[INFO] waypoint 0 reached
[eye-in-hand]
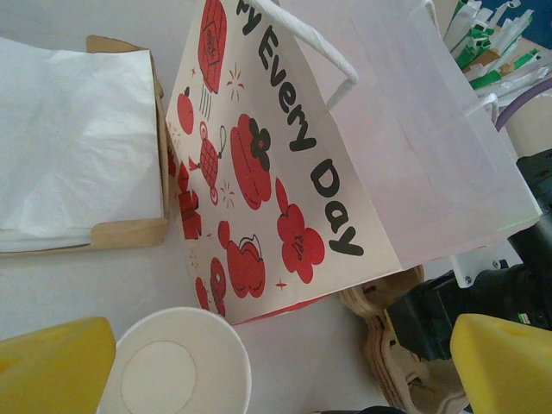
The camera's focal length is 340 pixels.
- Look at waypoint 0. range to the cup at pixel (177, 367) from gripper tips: 236 millimetres
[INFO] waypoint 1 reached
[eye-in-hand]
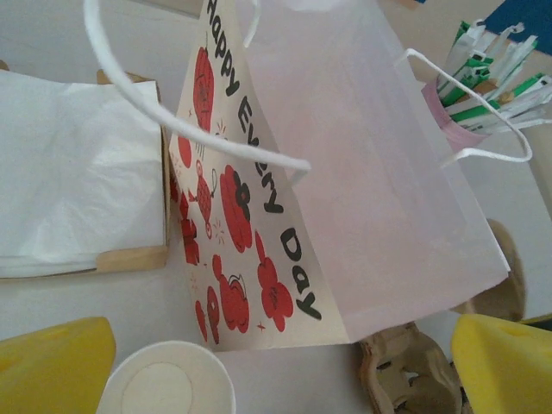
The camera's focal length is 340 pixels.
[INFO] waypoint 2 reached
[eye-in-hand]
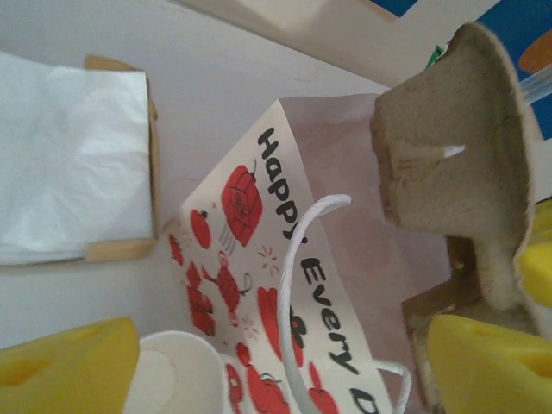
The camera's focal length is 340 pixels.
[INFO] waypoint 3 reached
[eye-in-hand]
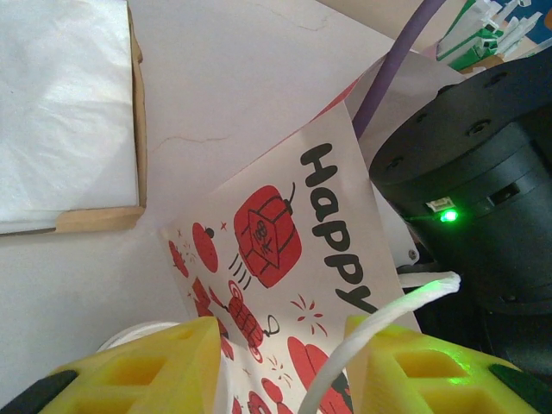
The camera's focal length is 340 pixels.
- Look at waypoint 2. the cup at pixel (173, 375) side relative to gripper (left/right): left
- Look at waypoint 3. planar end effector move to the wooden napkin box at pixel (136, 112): 135 millimetres to the left; 14 millimetres up
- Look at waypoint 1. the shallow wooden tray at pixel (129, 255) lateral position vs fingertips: 137 millimetres to the left
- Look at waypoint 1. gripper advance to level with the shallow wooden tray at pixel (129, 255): 189 millimetres
